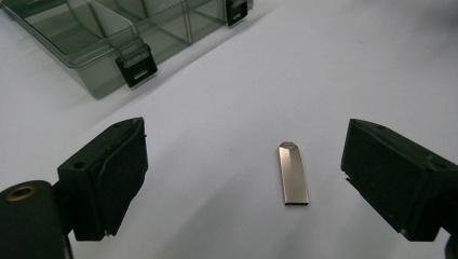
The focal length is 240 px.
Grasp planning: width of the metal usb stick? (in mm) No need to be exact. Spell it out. Thirteen millimetres
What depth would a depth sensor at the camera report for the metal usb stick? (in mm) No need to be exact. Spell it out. One hundred thirty-four millimetres
